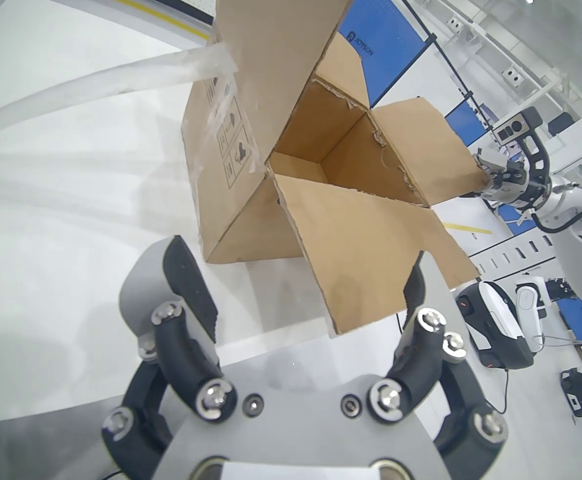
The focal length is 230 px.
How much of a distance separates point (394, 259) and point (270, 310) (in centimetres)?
17.2

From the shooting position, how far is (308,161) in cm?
52.3

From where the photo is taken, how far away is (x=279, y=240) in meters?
0.292

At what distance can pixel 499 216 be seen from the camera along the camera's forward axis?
18.158ft

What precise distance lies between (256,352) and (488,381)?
2276 millimetres

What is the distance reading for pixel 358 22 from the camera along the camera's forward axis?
6.683ft

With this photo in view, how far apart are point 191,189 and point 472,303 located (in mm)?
2260

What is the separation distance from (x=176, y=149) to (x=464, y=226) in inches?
166.67

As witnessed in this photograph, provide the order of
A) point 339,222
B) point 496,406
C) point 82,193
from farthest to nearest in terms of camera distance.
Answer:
point 496,406
point 82,193
point 339,222

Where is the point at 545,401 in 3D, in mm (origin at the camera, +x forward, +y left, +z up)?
(2025, -2673, -1717)

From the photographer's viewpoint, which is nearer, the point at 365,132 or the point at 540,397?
the point at 365,132

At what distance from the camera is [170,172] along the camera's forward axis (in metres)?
0.320

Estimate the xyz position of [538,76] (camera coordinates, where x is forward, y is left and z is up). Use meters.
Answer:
(4.525, -5.728, 3.830)

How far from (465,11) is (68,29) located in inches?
308.13

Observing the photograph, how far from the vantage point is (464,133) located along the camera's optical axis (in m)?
3.824

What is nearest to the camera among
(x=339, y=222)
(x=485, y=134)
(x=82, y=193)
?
(x=339, y=222)

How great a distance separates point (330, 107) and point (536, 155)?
35.3cm

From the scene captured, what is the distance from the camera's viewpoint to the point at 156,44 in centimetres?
43.6

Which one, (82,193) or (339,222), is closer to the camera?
(339,222)

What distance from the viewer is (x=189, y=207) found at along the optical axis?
31.0cm

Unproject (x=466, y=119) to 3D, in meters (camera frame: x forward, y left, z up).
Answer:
(3.515, -2.828, 1.967)

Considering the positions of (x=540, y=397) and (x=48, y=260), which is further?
(x=540, y=397)

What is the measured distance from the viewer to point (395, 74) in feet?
8.512
